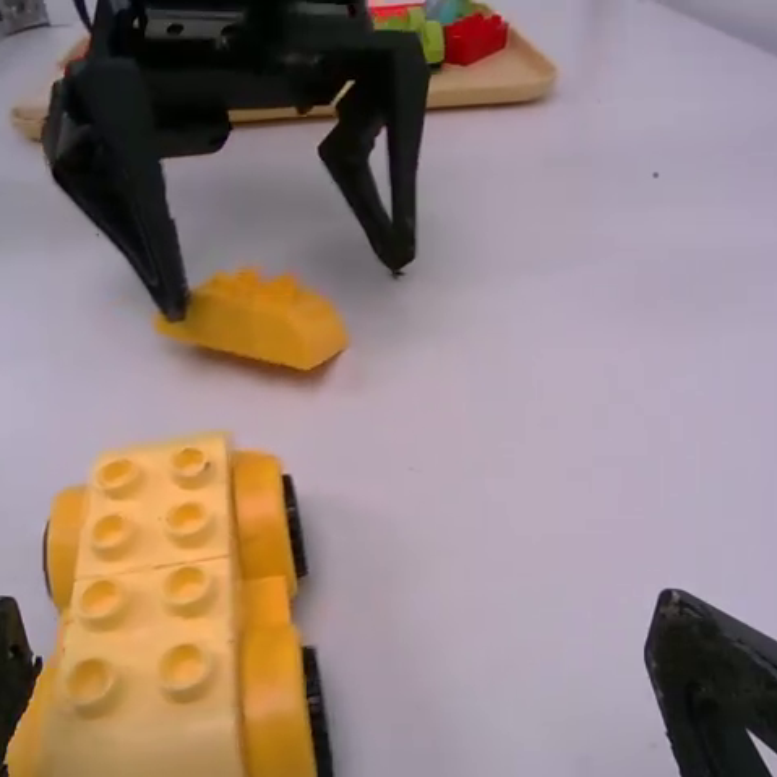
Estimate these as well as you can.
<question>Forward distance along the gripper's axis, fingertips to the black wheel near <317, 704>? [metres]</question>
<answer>0.01 m.</answer>
